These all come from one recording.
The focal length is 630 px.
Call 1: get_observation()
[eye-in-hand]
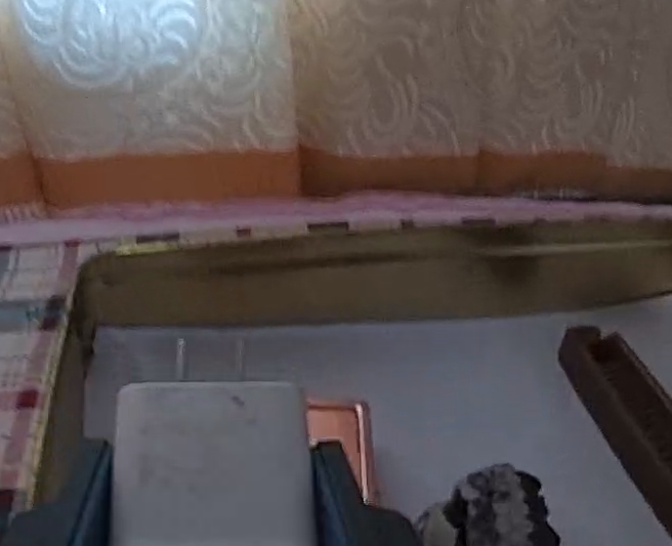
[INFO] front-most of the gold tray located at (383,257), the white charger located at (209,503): The white charger
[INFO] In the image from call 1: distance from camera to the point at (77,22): 0.26 m
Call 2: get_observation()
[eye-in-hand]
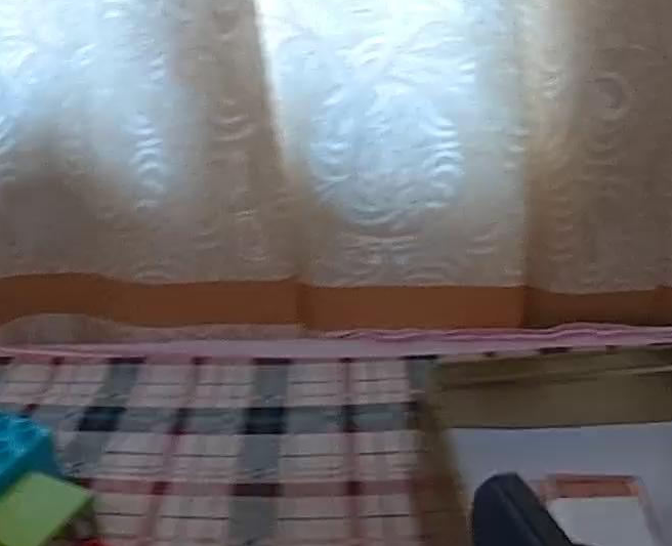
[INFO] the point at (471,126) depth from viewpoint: 0.34 m
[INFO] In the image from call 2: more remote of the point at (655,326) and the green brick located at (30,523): The point at (655,326)
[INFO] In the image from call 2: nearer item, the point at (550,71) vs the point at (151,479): The point at (151,479)
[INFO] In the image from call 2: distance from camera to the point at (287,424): 0.30 m
